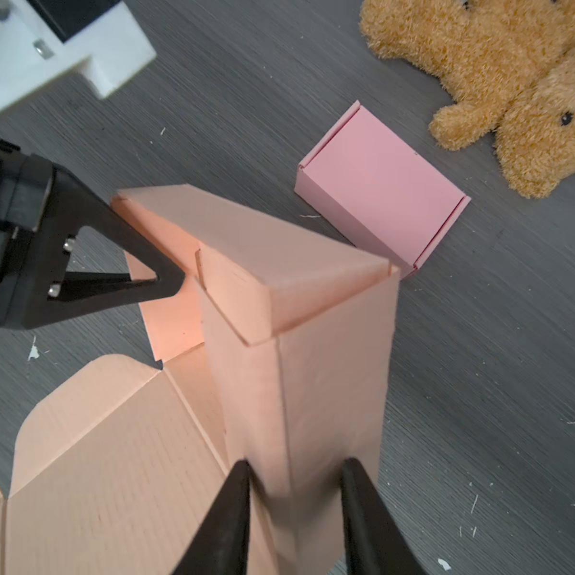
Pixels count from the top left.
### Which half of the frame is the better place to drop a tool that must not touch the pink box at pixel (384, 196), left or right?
left

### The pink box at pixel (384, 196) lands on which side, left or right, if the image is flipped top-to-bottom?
right

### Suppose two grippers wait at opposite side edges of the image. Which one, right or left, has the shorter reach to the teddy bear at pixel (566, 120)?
right

